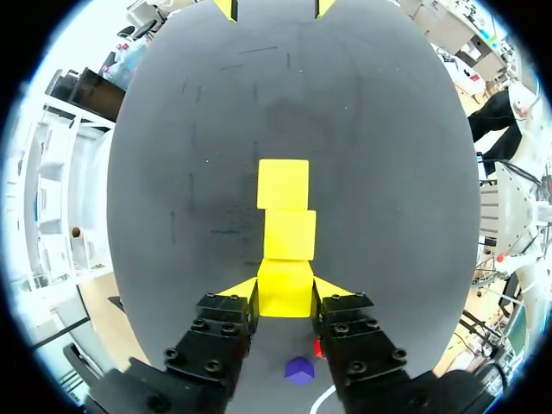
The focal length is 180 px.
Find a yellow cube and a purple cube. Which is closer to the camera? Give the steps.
Yellow cube: pixel (282, 190), depth ≈ 10.7 cm
Purple cube: pixel (297, 366), depth ≈ 18.0 cm
Comparison: 10.7 < 18.0
Closer to the camera: yellow cube
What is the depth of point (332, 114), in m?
0.19
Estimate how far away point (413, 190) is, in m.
0.19
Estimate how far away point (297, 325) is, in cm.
20.0
